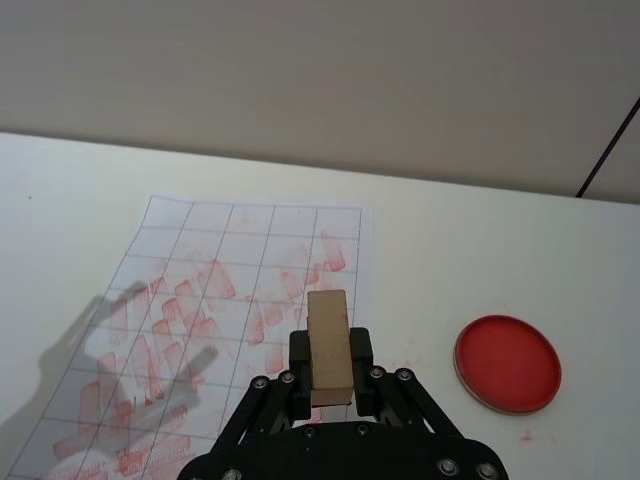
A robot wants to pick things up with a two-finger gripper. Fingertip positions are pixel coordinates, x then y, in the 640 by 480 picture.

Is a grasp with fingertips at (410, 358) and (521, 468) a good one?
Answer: No

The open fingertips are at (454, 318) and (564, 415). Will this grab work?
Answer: Yes

